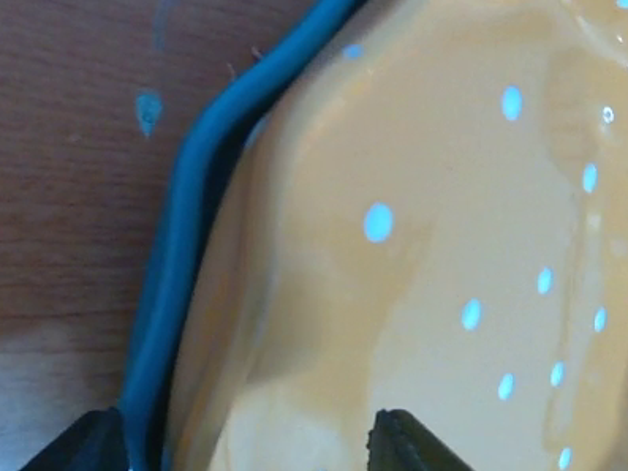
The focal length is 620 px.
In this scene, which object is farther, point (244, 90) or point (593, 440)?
point (593, 440)

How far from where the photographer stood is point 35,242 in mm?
104

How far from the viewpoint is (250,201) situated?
0.095 metres

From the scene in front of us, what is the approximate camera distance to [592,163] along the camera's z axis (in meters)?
0.185

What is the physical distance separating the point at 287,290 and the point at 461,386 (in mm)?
67

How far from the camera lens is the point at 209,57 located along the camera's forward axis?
0.120m

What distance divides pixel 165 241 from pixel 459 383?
0.308ft

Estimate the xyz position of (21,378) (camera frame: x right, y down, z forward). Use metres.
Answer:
(-0.053, 0.026, 0.106)

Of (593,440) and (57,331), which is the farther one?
(593,440)

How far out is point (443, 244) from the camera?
15.6 centimetres

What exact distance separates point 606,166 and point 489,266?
5.2 centimetres

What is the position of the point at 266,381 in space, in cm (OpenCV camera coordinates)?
(-1.0, 3.0, 12.6)

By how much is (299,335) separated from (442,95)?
2.54 inches

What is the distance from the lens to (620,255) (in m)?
0.202

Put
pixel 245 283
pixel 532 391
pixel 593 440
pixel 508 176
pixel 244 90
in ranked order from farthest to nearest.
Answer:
pixel 593 440 > pixel 532 391 > pixel 508 176 > pixel 244 90 > pixel 245 283

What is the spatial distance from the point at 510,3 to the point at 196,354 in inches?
4.31

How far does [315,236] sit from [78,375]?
5.4 centimetres

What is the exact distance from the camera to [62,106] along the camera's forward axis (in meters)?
0.103

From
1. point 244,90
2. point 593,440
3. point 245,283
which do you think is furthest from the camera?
point 593,440

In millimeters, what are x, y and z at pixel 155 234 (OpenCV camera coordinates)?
(-30, 0, 115)

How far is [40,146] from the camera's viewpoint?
102 millimetres

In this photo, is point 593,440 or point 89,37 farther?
point 593,440

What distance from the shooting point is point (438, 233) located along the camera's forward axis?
154 millimetres
